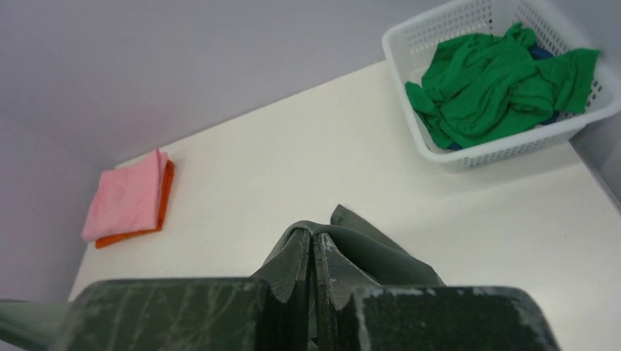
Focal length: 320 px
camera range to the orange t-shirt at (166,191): 81 cm.
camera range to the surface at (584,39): 45 cm.
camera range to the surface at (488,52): 53 cm.
